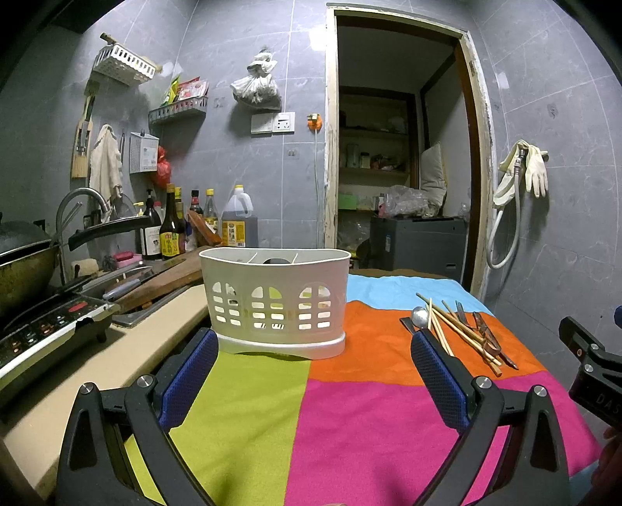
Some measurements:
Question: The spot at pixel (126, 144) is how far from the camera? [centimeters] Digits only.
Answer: 61.3

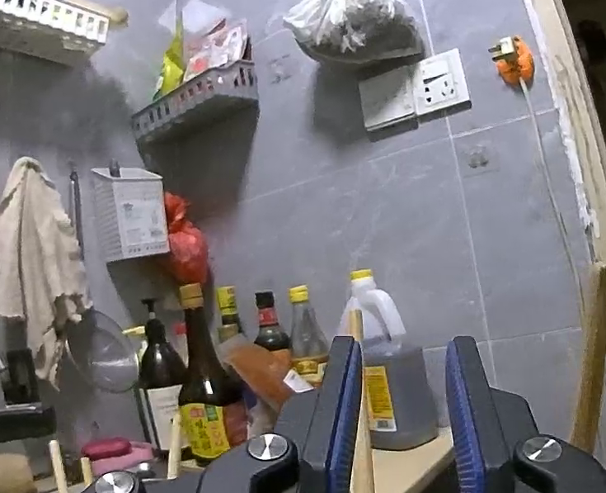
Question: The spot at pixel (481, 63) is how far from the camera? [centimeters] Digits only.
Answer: 66.2

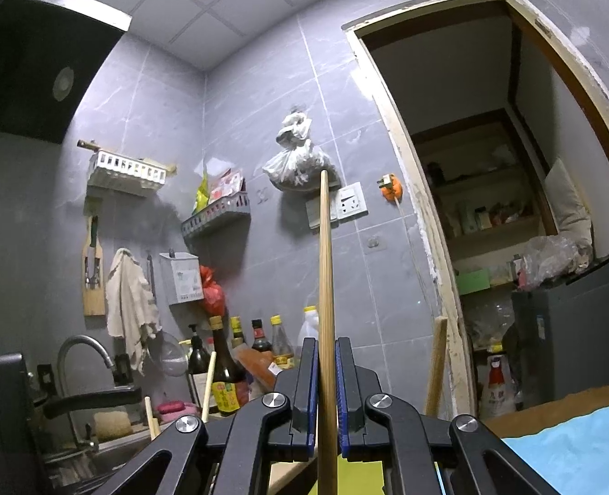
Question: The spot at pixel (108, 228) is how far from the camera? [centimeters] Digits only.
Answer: 69.0

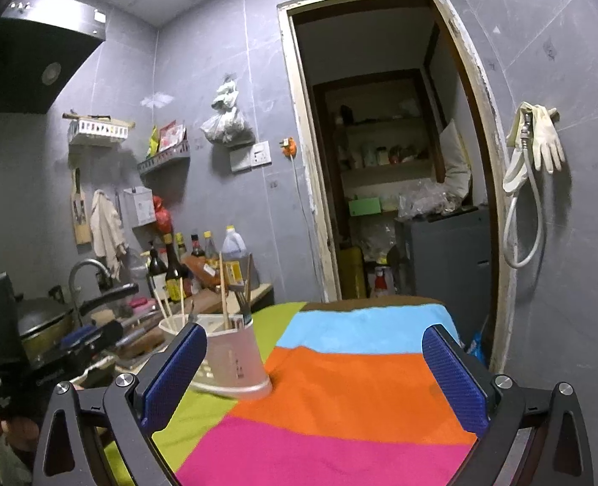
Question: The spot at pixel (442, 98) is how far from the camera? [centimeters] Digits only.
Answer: 146.6

